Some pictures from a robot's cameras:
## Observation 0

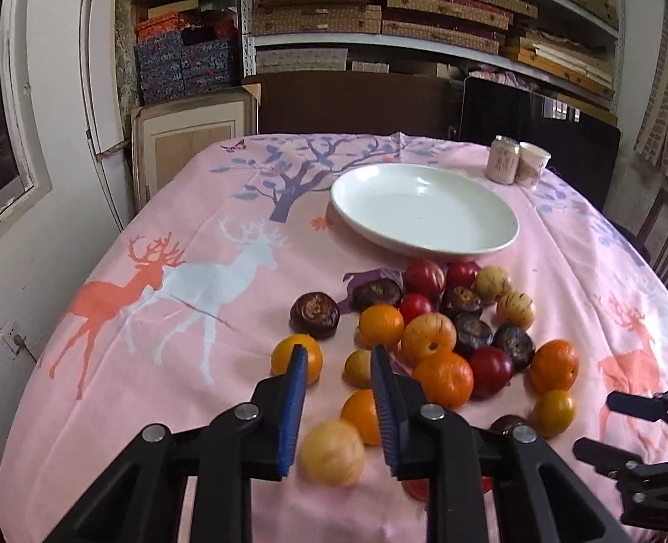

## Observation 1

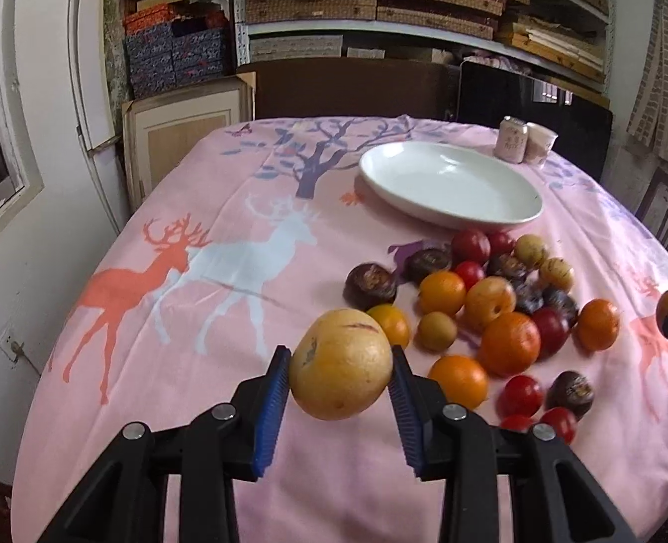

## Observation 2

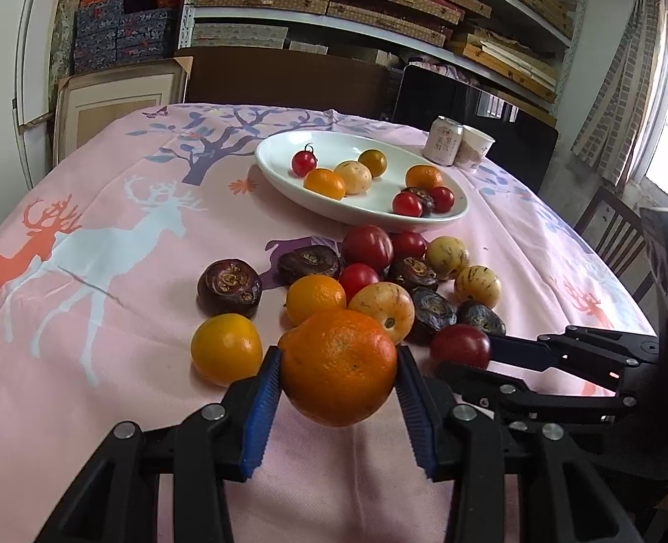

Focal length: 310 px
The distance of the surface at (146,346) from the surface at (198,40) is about 132.7 cm.
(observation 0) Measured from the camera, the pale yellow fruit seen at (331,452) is 13.5 cm away.
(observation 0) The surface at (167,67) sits 108.2 cm from the camera.
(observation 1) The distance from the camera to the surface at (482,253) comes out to 26.0 cm.
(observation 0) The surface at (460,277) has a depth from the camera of 29.2 cm.
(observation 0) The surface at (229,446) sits 6.1 cm from the camera.
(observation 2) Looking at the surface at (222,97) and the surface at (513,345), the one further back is the surface at (222,97).
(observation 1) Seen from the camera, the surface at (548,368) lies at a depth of 19.0 cm.
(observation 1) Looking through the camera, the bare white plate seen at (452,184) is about 40.8 cm away.
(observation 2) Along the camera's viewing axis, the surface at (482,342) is 16.7 cm out.
